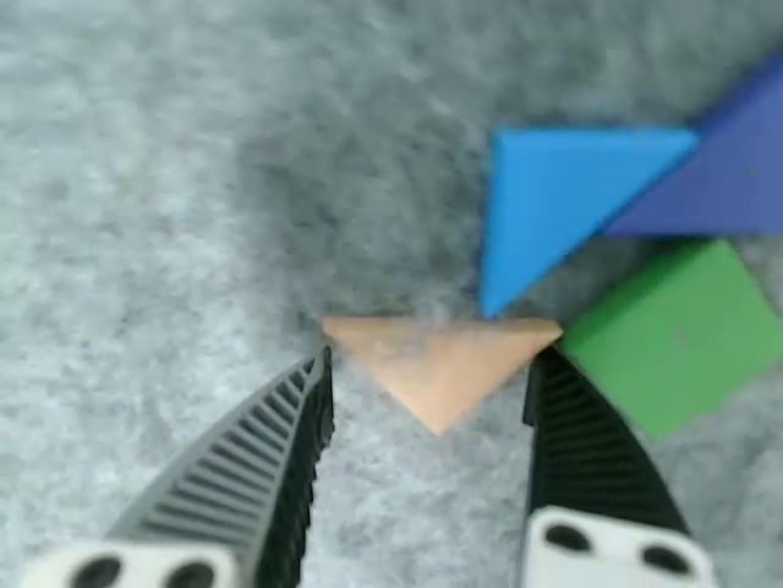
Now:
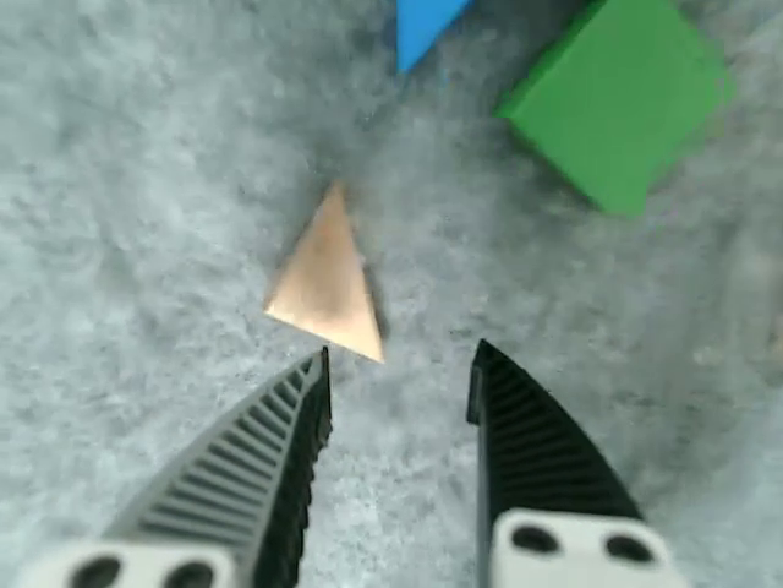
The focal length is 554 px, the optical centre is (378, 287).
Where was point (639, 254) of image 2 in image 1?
[669, 464]
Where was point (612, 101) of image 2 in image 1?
[669, 350]
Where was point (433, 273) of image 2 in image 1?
[467, 464]
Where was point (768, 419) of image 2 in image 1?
out of view
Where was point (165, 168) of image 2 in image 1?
[218, 354]
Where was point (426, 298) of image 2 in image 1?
[456, 485]
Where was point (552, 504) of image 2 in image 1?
on the gripper
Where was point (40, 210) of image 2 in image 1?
[84, 381]
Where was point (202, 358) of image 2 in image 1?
hidden
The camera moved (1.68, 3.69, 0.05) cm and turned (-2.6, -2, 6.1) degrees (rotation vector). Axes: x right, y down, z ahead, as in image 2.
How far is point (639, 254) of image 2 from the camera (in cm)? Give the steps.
Same point in image 1: (669, 464)
Lens distortion: small
Without the rotation = (669, 464) rotated by (2.6, 2, -6.1) degrees = (706, 407)
Shift in y = 407 - 254 = 153 px
Pixels from centre = 407 - 287 = 120 px
Depth = (focal length × move down - pixels from centre × move ahead) / shift = (554 × 3.69 - 120 × 0.05) / 153 = (2044.26 - 6) / 153 = 2038.26 / 153 = 13.3 cm
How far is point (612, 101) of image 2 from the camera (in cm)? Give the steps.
Same point in image 1: (669, 350)
Lens distortion: small
Without the rotation = (669, 350) rotated by (2.6, 2, -6.1) degrees = (697, 293)
Shift in y = 293 - 101 = 192 px
Pixels from centre = 293 - 287 = 6 px
Depth = (focal length × move down - pixels from centre × move ahead) / shift = (554 × 3.69 - 6 × 0.05) / 192 = (2044.26 - 0.3) / 192 = 2043.96 / 192 = 10.6 cm
